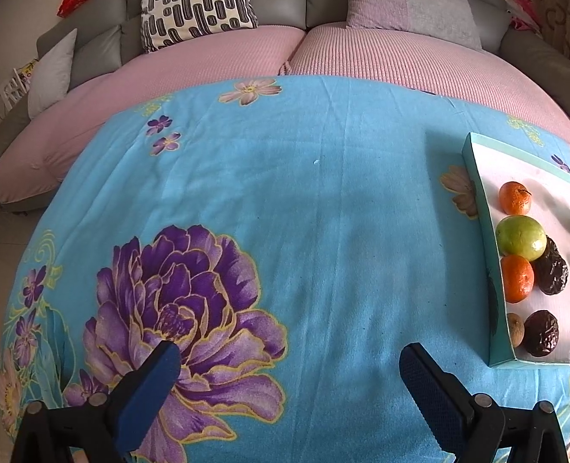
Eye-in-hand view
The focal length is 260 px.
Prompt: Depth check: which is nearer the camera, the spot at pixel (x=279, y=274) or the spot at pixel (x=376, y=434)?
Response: That's the spot at pixel (x=376, y=434).

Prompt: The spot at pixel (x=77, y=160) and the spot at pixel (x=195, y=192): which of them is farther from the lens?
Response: My answer is the spot at pixel (x=77, y=160).

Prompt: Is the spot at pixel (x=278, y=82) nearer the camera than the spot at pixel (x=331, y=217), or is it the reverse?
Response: The spot at pixel (x=331, y=217) is closer to the camera.

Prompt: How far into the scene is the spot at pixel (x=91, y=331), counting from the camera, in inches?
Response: 6.7 inches, roughly.

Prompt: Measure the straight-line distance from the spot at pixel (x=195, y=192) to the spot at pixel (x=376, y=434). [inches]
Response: ~9.7 inches

